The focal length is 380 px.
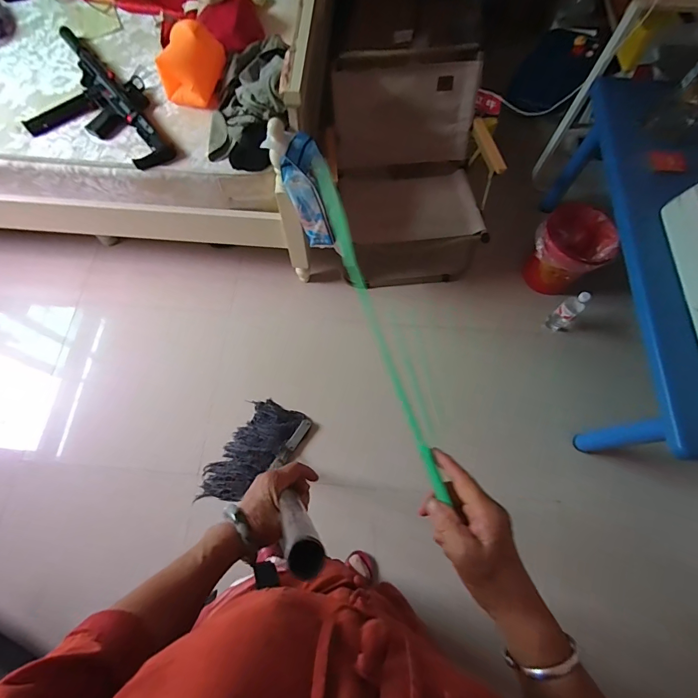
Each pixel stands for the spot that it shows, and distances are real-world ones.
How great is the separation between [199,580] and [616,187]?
131.4cm

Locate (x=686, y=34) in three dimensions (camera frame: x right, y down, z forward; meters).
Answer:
(1.142, -1.065, 1.292)

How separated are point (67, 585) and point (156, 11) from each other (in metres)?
1.883

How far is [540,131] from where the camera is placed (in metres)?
1.493

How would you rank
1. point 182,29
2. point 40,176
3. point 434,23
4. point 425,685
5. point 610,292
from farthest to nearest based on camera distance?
point 434,23
point 610,292
point 40,176
point 182,29
point 425,685

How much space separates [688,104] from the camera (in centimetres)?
105.5

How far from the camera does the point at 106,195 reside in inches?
46.69

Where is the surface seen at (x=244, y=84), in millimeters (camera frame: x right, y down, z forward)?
(-294, -741, 1067)

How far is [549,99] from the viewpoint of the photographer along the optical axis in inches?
64.21

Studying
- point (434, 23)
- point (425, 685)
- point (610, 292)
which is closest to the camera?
point (425, 685)

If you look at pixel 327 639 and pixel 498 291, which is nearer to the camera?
pixel 327 639

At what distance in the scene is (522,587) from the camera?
0.323m

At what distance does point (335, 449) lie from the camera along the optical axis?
133.1 centimetres

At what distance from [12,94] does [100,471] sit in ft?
4.037

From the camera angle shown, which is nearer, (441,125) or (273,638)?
(273,638)

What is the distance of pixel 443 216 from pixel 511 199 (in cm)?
49.8

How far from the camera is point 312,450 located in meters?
1.332

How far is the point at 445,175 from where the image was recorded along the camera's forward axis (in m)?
1.392

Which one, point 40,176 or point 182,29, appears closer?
point 182,29

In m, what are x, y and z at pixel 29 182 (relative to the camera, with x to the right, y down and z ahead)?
(-0.963, -0.501, 1.149)

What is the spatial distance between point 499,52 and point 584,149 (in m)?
0.712

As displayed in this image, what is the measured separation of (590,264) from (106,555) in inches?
74.20

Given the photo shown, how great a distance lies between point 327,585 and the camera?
409 millimetres
